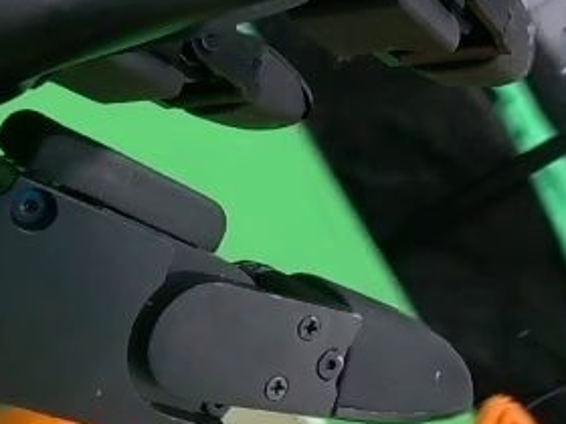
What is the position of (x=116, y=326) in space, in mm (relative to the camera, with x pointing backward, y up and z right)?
(-102, -14, -20)

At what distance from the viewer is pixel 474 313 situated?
88.8 cm

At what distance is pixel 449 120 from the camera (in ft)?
2.797

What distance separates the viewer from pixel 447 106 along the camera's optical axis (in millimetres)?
850

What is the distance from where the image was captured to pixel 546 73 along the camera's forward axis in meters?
1.188

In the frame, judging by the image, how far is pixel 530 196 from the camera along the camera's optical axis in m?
0.833

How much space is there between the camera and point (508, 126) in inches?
33.04

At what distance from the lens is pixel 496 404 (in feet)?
1.321

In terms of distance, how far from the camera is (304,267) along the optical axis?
48.4 cm

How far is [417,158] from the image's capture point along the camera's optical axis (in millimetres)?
880

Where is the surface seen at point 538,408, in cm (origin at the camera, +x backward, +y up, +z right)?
(-87.2, -22.1, 28.6)

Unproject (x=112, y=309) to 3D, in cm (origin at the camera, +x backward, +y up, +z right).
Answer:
(-10.2, -1.2, -2.1)
